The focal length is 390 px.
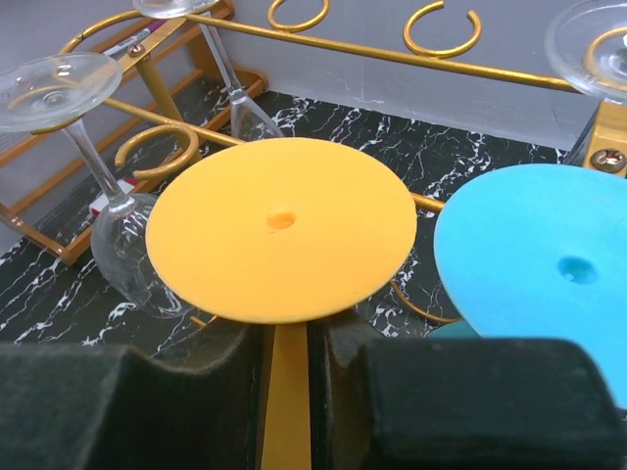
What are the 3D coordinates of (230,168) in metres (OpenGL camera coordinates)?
(-0.027, 0.022, -0.123)

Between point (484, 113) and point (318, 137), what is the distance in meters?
0.271

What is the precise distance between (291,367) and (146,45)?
201 mm

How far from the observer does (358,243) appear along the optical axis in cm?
10.4

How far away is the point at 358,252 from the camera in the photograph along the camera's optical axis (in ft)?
0.335

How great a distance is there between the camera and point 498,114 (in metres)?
0.605

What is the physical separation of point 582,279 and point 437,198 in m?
0.470

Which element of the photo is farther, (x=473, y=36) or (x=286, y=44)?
(x=286, y=44)

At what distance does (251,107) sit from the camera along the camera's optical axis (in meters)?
0.299

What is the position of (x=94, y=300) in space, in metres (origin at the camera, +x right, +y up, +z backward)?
(-0.297, -0.083, -0.516)

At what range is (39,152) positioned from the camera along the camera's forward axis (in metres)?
0.599

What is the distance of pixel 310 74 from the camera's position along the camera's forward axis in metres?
0.719

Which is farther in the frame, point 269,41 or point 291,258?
point 269,41

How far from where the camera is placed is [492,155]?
1.935 ft

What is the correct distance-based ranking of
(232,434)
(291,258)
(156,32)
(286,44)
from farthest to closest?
(286,44)
(156,32)
(291,258)
(232,434)

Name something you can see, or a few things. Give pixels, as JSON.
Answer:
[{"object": "yellow wine glass", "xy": [281, 228]}, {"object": "blue glass", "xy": [549, 265]}, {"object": "orange wire rack", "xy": [323, 40]}]

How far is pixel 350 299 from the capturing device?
93 millimetres

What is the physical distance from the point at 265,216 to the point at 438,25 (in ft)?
1.882
